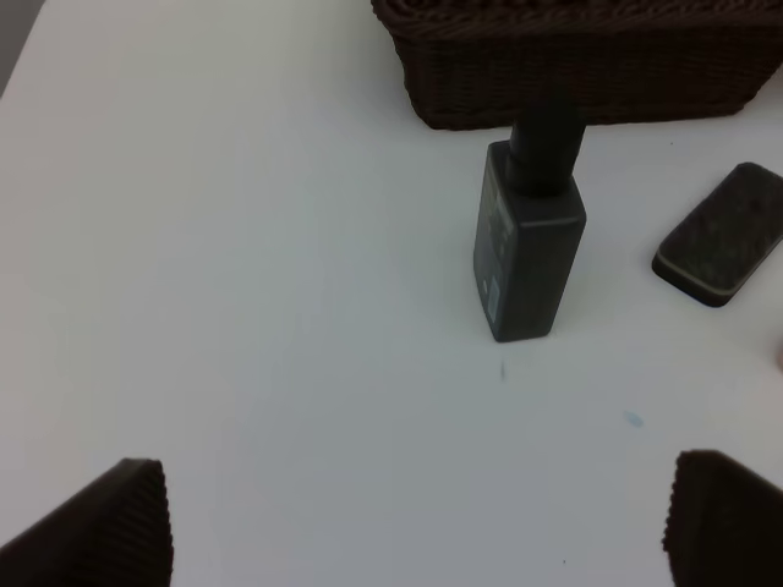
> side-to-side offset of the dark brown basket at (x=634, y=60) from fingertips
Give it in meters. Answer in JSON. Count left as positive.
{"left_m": -0.145}
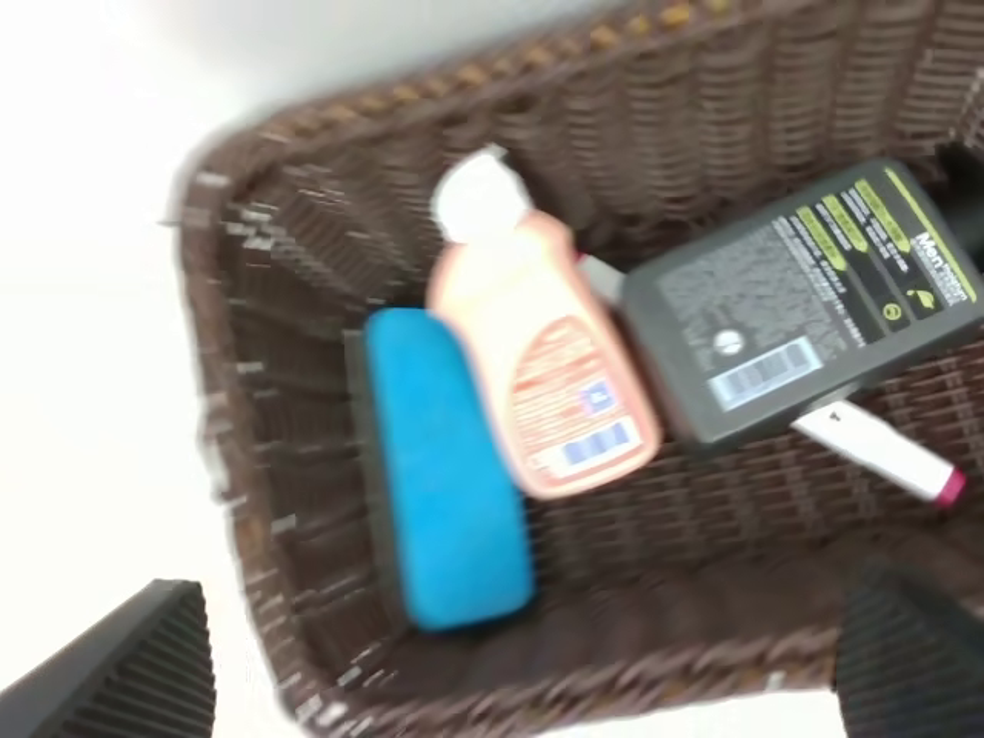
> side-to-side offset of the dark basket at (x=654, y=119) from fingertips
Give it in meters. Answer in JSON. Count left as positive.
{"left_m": -0.047}
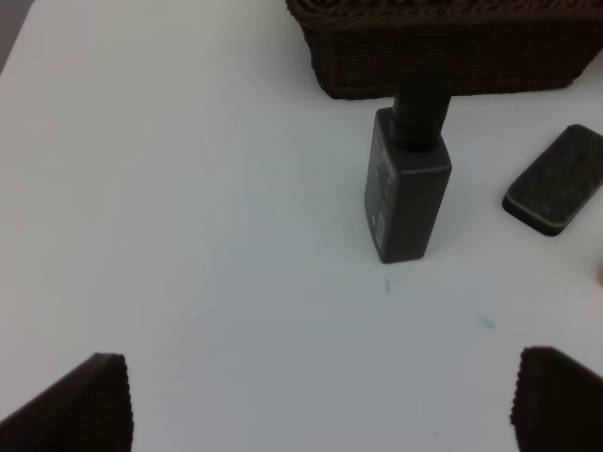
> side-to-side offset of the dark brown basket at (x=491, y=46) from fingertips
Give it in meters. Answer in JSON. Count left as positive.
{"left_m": -0.148}
